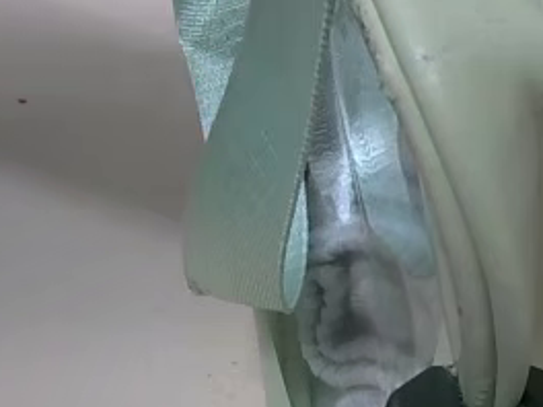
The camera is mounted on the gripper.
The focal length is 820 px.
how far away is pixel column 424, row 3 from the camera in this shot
I'd say 7.6 cm.

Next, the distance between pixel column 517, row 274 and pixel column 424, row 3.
Roughly 2.7 cm.

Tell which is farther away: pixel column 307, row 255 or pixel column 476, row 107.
The farther one is pixel column 307, row 255.

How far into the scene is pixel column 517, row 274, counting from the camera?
It's 7.6 cm away.

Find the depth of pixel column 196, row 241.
16.3 cm, roughly.

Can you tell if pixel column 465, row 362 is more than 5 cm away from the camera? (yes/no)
Yes

